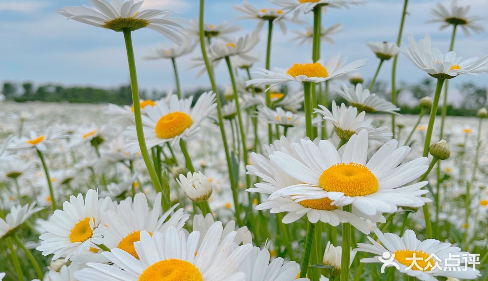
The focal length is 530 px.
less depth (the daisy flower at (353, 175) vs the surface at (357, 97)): the daisy flower at (353, 175)
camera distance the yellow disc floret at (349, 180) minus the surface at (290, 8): -0.134 m
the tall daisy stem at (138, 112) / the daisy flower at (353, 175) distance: 0.102 m
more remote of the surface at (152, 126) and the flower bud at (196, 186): the surface at (152, 126)
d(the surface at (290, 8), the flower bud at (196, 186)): 0.136 m
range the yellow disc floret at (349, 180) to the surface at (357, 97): 0.122 m
